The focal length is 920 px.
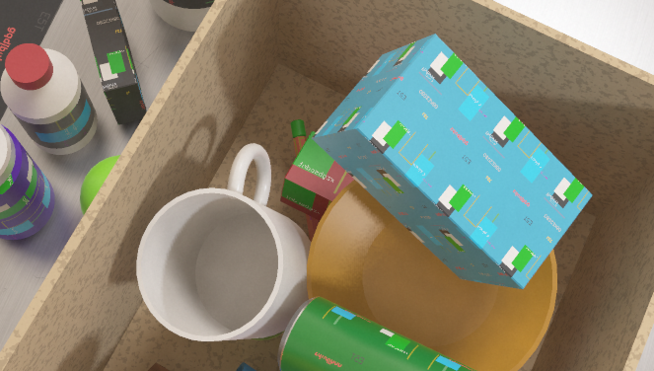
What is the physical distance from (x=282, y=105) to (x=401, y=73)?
0.280 m

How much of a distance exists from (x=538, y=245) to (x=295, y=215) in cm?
26.0

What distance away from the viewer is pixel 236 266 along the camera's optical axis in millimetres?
646

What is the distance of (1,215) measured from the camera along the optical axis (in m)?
0.644

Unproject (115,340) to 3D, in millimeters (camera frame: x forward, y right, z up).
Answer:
(676, -156, -115)

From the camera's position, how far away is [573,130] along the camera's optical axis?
2.069 feet

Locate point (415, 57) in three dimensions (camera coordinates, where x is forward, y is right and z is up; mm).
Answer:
(487, 47, 68)

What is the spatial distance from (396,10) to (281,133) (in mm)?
183

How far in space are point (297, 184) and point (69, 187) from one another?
20.0 centimetres

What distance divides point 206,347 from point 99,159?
176 mm

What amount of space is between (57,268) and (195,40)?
0.495 feet

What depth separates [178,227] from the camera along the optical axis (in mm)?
592

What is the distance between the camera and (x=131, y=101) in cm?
70.8

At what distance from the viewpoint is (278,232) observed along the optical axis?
54.5 cm

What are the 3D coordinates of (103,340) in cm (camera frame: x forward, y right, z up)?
(63.9, -15.6, -10.9)

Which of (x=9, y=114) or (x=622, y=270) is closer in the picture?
(x=622, y=270)

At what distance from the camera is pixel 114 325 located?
0.650 metres

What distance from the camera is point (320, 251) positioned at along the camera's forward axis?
1.982ft

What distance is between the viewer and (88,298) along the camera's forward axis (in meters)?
0.554
